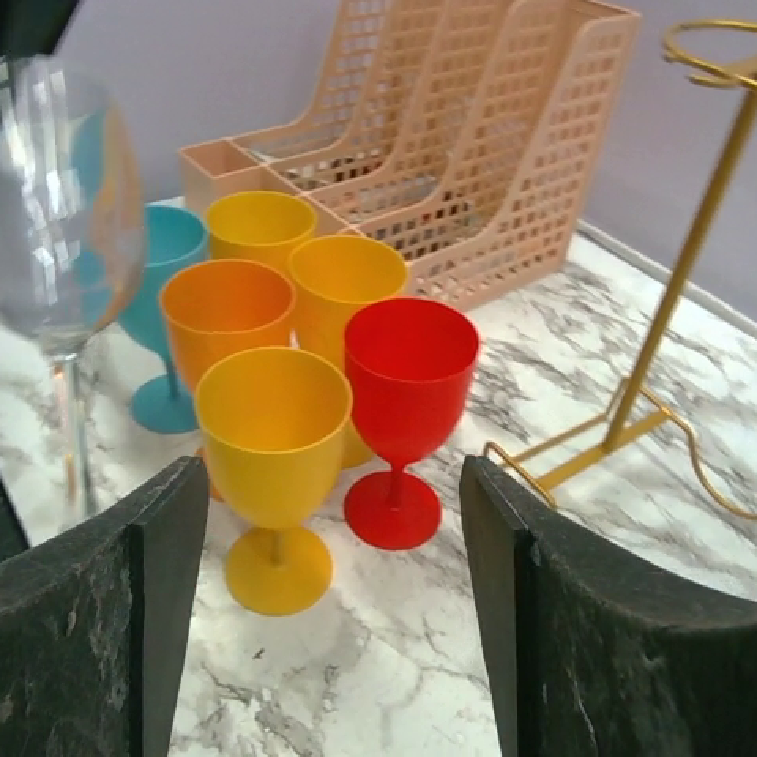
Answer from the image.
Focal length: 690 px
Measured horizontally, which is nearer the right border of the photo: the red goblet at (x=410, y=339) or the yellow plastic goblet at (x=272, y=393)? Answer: the red goblet
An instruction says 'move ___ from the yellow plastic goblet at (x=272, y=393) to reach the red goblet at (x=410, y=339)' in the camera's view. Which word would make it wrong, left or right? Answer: left
